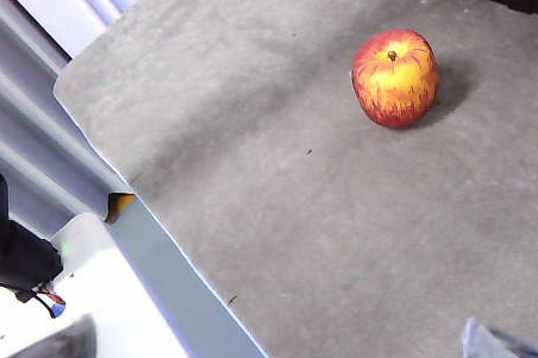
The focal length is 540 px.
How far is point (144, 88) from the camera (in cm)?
68.3
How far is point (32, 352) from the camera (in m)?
0.108
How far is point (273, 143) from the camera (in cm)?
53.1
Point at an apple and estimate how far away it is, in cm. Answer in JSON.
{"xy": [395, 74], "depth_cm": 42.2}
